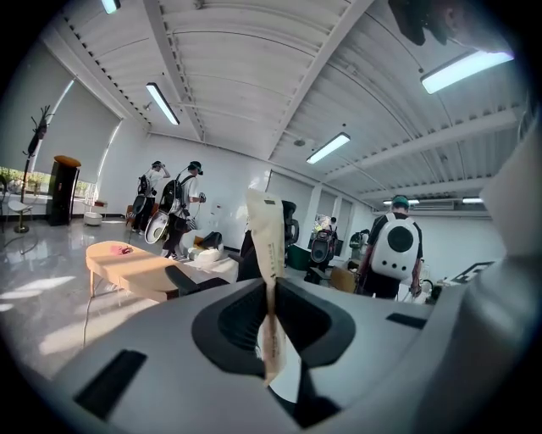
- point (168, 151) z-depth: 2.8 metres
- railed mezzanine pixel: railed mezzanine not found
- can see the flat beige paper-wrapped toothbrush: yes
